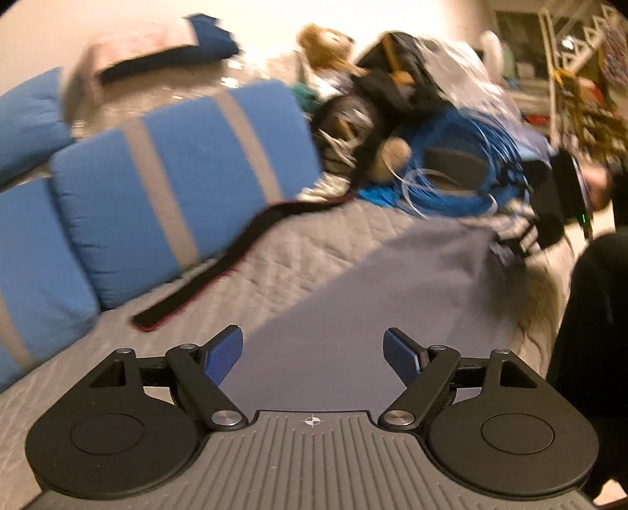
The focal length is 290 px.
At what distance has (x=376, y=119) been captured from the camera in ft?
2.10

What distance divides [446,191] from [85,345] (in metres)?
0.77

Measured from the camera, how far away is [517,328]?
0.29 meters

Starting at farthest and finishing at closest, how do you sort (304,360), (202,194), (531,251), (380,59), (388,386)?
1. (380,59)
2. (202,194)
3. (531,251)
4. (304,360)
5. (388,386)

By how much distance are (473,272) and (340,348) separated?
0.656ft

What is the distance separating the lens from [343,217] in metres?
0.59

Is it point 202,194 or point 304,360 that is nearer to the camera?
point 304,360

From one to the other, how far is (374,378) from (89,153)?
57.8 centimetres

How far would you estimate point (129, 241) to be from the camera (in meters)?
0.44

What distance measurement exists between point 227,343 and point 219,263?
0.42m

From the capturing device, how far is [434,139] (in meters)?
0.60

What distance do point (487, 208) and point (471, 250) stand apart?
192mm

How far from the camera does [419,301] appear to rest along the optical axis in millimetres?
321

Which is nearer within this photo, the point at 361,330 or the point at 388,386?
the point at 388,386

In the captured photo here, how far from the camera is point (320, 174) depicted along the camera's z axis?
26.94 inches

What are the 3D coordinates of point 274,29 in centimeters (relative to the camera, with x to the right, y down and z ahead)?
(-11.8, -76.2, 71.5)

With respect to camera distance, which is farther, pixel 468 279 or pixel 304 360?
pixel 468 279

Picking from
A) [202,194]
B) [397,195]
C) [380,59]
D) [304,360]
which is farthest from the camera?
[380,59]

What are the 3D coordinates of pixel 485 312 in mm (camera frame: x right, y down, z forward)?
(204, 56, 296)

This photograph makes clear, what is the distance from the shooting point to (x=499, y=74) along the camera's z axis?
1308mm

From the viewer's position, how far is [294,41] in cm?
78.3

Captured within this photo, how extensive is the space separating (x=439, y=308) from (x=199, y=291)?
0.36m

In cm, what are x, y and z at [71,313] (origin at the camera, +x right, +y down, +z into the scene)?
(-41.2, 8.4, 37.0)
